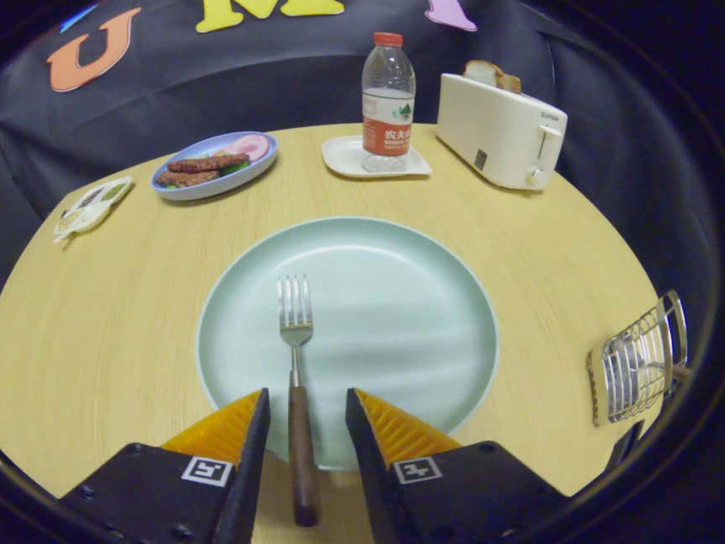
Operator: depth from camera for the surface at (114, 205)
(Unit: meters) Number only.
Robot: 0.311
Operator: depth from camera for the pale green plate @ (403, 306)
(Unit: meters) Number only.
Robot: 0.206
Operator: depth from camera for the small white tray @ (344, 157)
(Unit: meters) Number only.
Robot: 0.379
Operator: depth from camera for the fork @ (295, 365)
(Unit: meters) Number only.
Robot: 0.162
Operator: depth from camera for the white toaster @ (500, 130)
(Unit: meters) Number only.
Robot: 0.271
